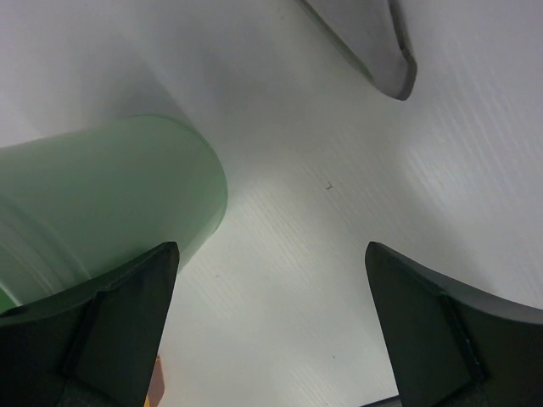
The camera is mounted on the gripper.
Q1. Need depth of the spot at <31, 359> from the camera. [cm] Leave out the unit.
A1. 6.1

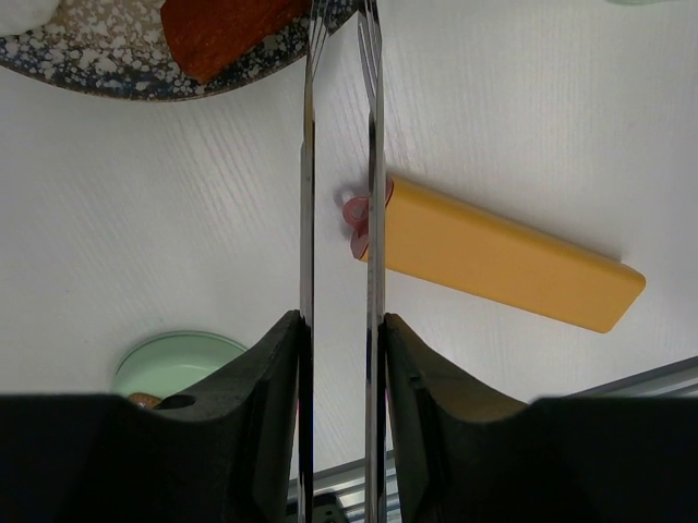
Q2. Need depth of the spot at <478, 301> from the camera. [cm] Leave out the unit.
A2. 30.8

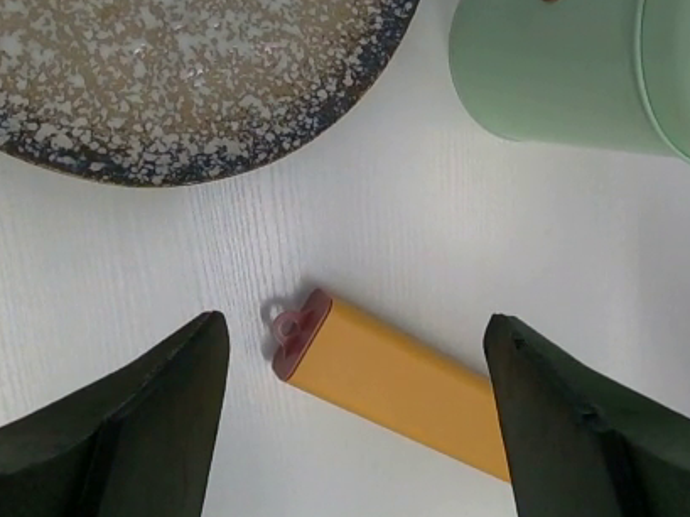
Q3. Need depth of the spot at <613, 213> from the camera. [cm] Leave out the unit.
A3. 42.4

